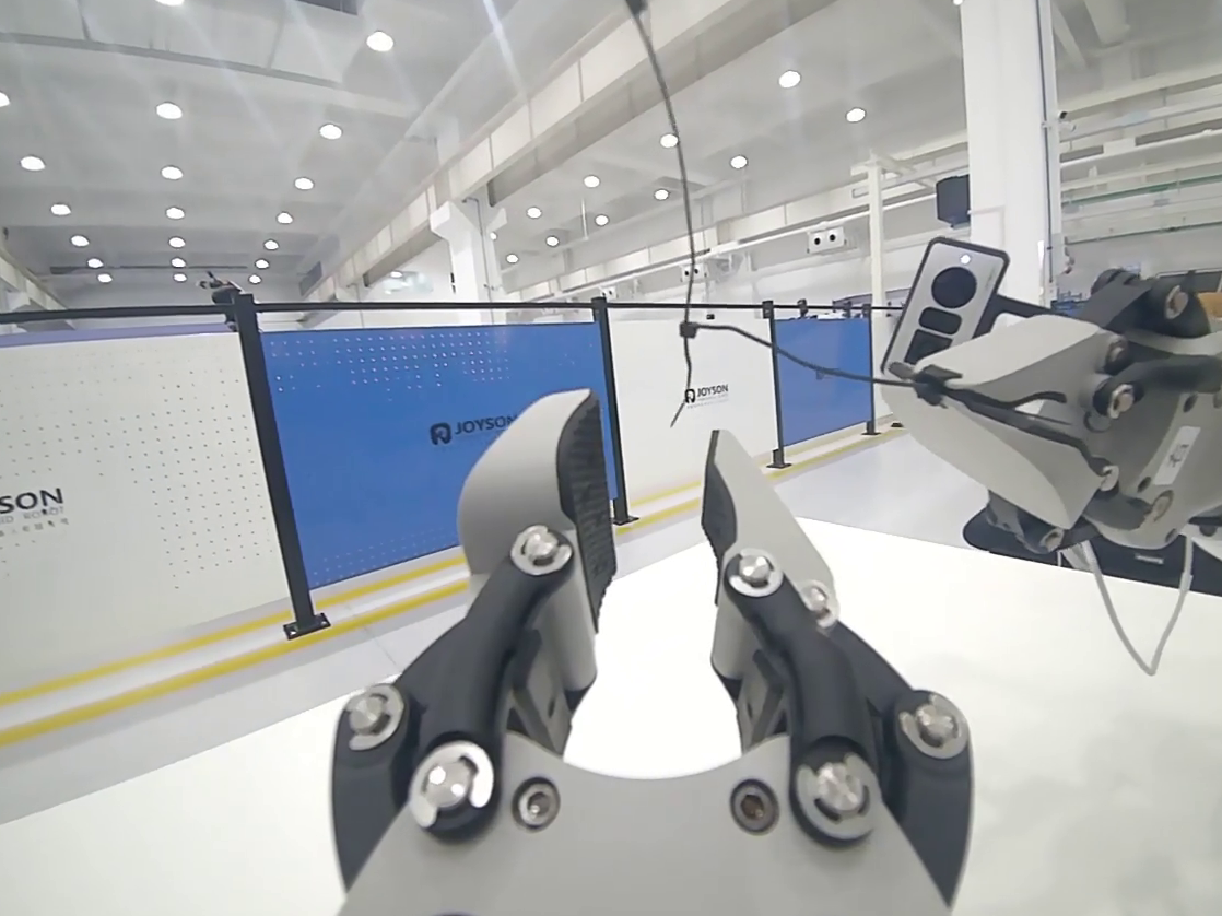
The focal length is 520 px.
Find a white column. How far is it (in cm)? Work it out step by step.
Pixel: (997, 25)
Endpoints: (964, 86), (1054, 76)
Apparent span = √((1054 - 964)² + (86 - 76)²) = 91 px
Actual span ≈ 66.6 cm
Distance from the camera = focal length × actual span / apparent span = 520 × 66.6 / 91 = 380.6 cm
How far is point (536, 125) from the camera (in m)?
4.963
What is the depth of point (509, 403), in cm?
237.6
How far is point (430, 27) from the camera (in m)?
4.029
